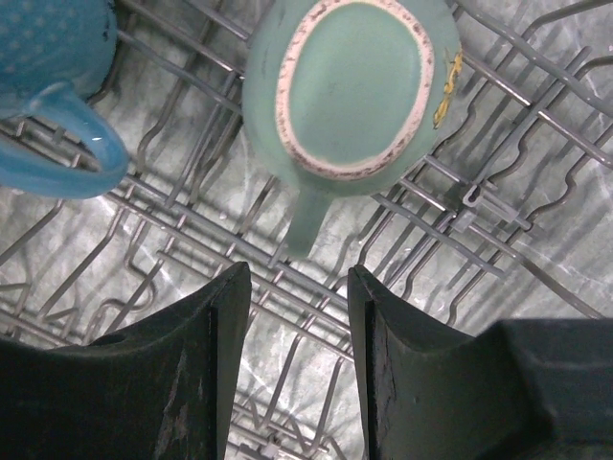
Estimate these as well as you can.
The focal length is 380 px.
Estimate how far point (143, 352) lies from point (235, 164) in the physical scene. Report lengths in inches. About 5.3 in.
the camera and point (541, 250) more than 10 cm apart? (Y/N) Y.
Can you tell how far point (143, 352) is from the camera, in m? About 0.061 m.
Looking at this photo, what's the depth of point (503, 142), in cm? About 17.1 cm.
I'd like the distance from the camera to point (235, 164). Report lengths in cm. About 18.6 cm.
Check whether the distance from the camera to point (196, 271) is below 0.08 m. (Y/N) N.
